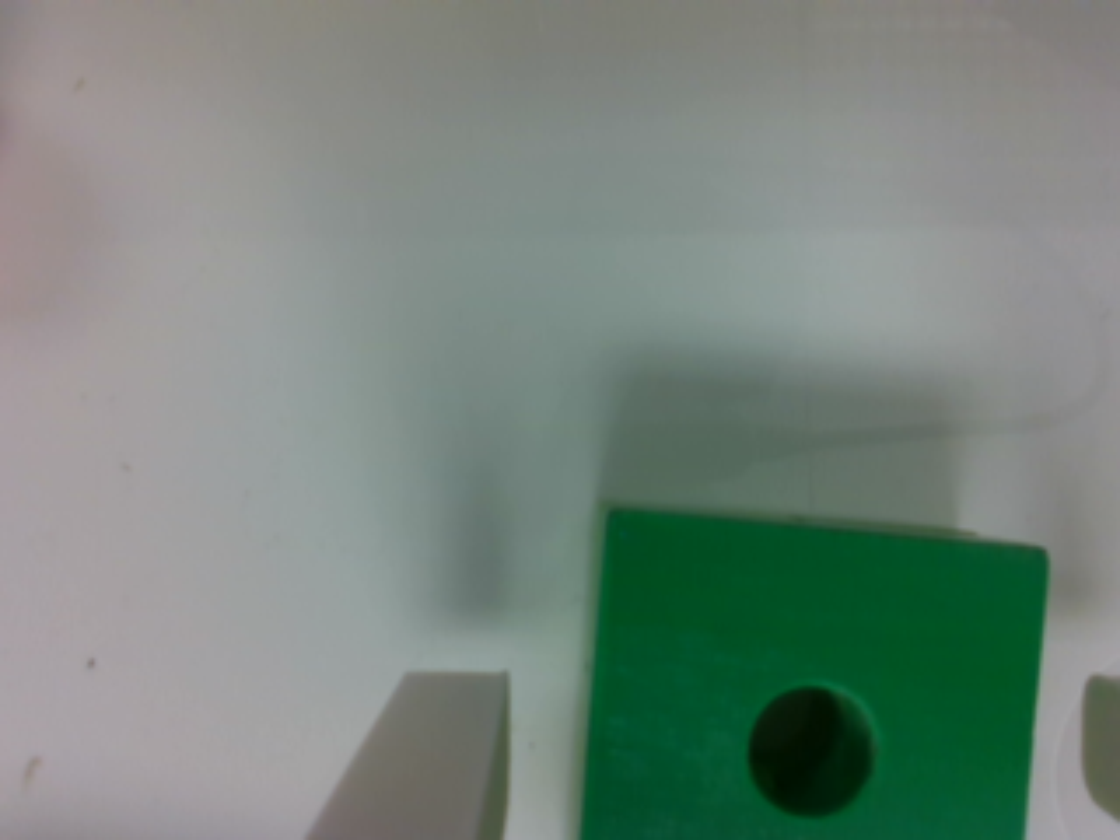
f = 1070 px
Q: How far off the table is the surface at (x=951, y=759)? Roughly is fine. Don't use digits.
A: One inch.
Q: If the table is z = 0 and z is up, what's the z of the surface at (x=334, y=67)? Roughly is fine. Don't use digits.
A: Zero inches.
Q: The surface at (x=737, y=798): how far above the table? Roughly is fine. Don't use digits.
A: One inch.
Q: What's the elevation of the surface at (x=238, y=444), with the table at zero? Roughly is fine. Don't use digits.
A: Zero inches.
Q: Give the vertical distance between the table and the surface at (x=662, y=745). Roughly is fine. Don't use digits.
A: One inch.
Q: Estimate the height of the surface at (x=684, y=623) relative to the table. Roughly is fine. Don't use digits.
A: One inch.
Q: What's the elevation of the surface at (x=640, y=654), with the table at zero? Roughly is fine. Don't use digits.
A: One inch.
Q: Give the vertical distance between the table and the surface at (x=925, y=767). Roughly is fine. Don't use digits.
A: One inch.
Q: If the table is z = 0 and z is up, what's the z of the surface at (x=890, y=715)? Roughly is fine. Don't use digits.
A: One inch.
